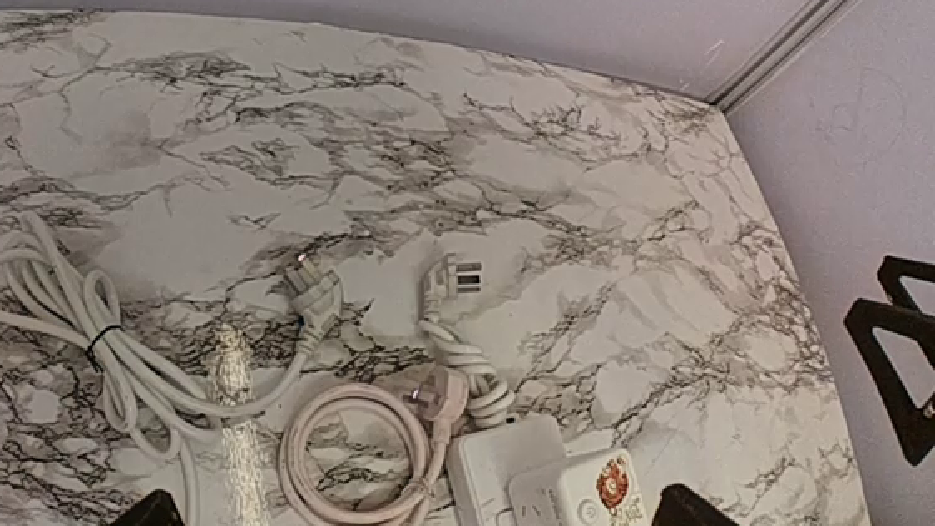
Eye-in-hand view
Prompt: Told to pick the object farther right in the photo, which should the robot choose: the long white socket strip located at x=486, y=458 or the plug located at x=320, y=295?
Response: the long white socket strip

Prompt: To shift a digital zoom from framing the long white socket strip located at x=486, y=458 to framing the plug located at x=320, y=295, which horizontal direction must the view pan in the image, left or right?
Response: left

